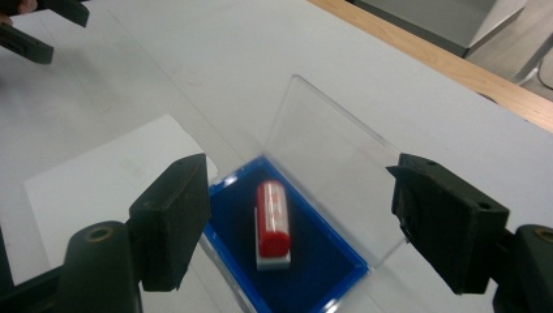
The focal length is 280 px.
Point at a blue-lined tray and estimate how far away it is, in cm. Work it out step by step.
Pixel: (298, 290)
Endpoints: (236, 279), (311, 207)
Size in the image = sqrt((311 - 236)^2 + (279 - 207)^2) = 104 px
Actual size ≈ 8.0 cm
Depth = focal length * actual size / size in the image = 280 * 8.0 / 104 = 21.5 cm
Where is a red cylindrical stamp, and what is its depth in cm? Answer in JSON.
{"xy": [273, 231], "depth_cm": 16.9}
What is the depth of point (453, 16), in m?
1.40
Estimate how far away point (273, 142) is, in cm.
27.2
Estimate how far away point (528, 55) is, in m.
1.60
